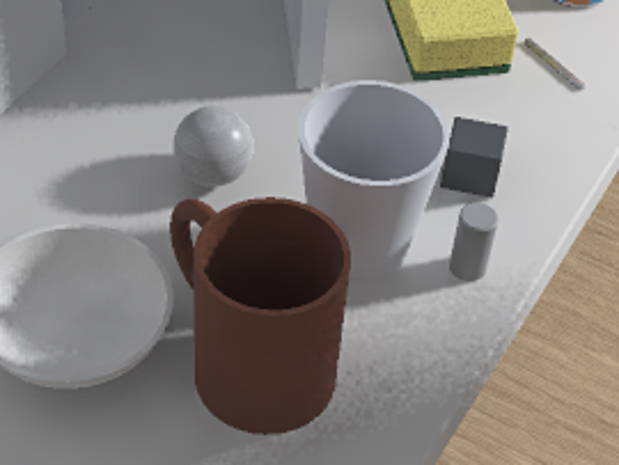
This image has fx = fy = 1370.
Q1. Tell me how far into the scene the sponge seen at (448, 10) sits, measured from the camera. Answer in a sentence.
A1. In this image, the depth of the sponge seen at (448, 10) is roughly 802 millimetres.

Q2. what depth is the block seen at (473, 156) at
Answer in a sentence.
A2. The picture puts the block seen at (473, 156) at a depth of 728 millimetres.

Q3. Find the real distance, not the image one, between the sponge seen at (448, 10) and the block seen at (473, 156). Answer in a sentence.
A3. Measured in 3D, the distance from the sponge seen at (448, 10) to the block seen at (473, 156) is 115 millimetres.

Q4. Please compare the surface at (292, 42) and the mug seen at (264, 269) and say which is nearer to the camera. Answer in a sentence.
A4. Out of the surface at (292, 42) and the mug seen at (264, 269), closest to the camera is the mug seen at (264, 269).

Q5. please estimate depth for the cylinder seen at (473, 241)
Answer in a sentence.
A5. The range from the camera to the cylinder seen at (473, 241) is 683 millimetres.

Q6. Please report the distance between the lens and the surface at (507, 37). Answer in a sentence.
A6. The surface at (507, 37) appears at a camera distance of 795 millimetres.

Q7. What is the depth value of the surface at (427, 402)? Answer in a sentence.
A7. The estimated depth of the surface at (427, 402) from the camera is 654 millimetres.

